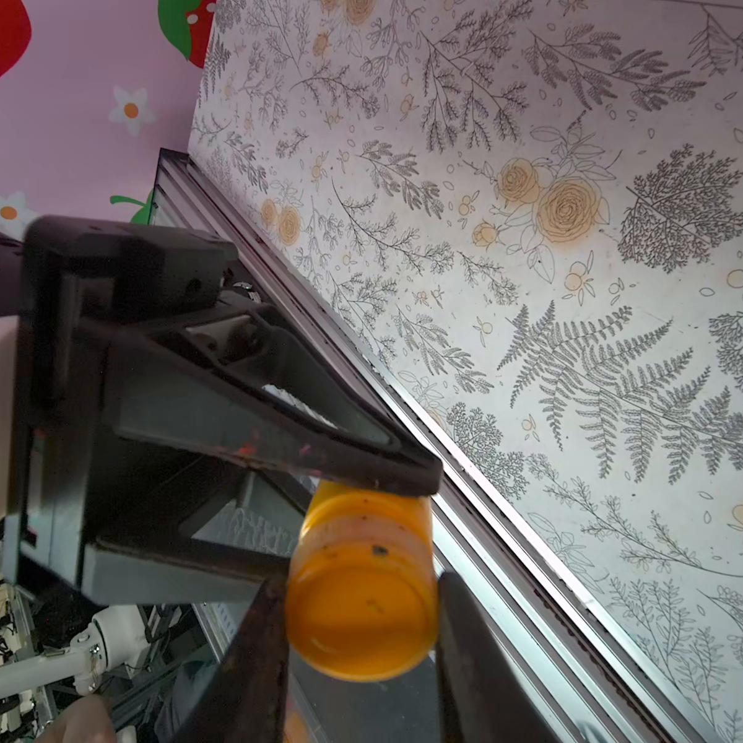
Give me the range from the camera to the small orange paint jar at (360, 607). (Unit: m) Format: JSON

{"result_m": 0.078}

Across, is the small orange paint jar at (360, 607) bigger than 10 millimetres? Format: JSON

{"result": true}

